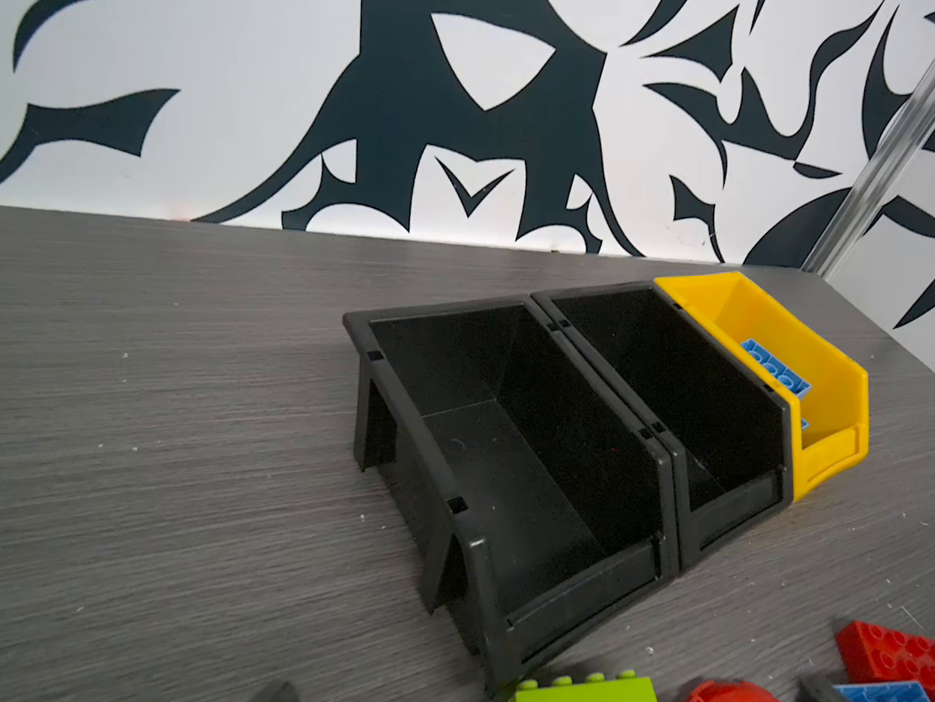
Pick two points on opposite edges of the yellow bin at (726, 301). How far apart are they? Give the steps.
Physical size: about 18.8 cm
Opposite edges: (726, 273), (851, 467)
Apparent size = sqrt((851 - 726)^2 + (467 - 273)^2) = 231 px
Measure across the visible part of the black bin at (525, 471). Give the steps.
Physical size: about 18.5 cm
Opposite edges: (408, 307), (602, 620)
Apparent size = sqrt((602 - 408)^2 + (620 - 307)^2) = 368 px
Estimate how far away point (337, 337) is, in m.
0.373
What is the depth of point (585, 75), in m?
0.509
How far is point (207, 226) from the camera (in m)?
0.414
